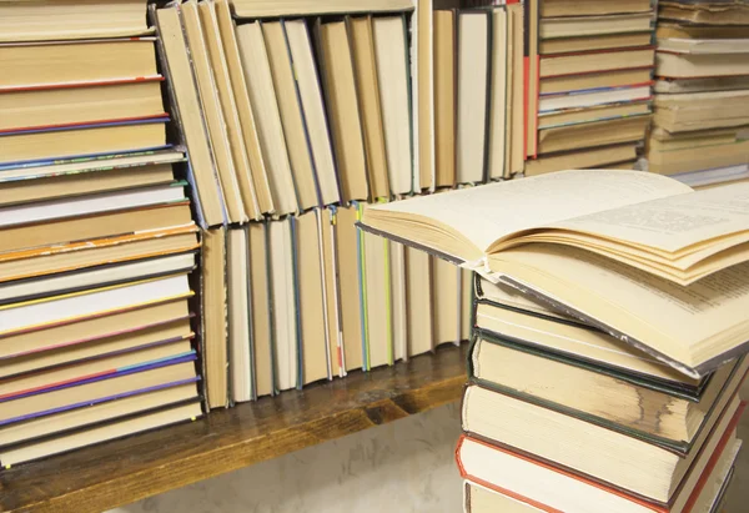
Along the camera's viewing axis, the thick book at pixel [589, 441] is 55 centimeters out.
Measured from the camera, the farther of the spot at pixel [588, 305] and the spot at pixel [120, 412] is the spot at pixel [120, 412].
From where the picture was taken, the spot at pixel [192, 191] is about 72 centimeters away.
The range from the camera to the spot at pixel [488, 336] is 58 centimeters.
